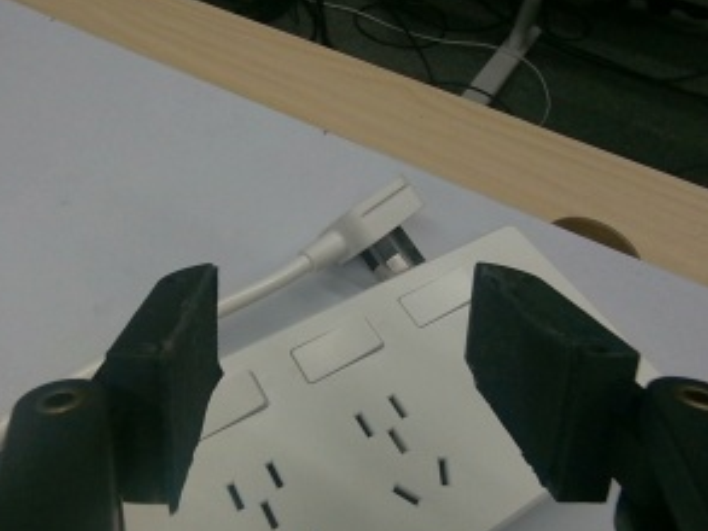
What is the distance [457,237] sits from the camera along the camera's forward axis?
24.4 centimetres

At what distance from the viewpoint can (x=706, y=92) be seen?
57.37 inches

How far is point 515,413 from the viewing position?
3.55 inches

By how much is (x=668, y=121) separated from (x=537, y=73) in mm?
329

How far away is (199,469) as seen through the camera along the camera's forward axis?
0.483 ft

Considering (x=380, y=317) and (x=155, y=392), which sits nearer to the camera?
(x=155, y=392)

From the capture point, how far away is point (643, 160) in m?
1.278

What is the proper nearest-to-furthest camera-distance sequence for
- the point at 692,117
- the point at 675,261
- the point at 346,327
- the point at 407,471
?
1. the point at 407,471
2. the point at 346,327
3. the point at 675,261
4. the point at 692,117

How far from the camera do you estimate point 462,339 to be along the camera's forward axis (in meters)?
0.184

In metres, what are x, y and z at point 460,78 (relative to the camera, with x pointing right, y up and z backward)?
(0.267, 0.480, -1.389)

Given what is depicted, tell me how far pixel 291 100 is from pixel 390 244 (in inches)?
5.91

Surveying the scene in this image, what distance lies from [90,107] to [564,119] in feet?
4.172

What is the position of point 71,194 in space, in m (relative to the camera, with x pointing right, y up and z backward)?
(-0.133, 0.034, -0.233)

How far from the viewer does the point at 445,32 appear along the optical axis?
1.506 meters

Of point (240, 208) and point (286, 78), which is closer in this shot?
point (240, 208)

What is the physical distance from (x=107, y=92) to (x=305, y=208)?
13.7 cm

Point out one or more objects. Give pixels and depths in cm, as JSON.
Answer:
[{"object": "power strip", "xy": [366, 442], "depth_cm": 15.9}, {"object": "white plug", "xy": [370, 220], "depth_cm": 20.0}]

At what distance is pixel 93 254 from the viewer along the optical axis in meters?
0.216
